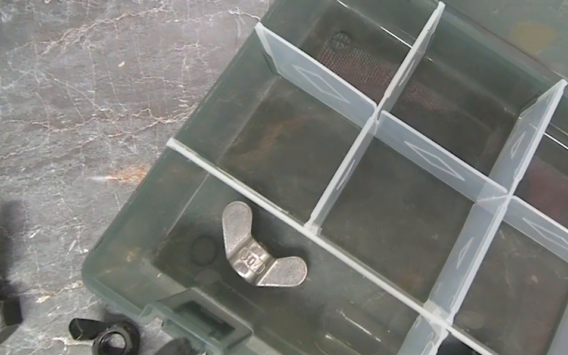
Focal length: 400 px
* **far object the point at (552,152) vs the point at (56,351):** the point at (56,351)
* **the point at (315,68) depth from viewpoint:** 198mm
* **the point at (101,304) observed depth:** 253mm
* **the point at (2,254) depth estimate:** 266mm
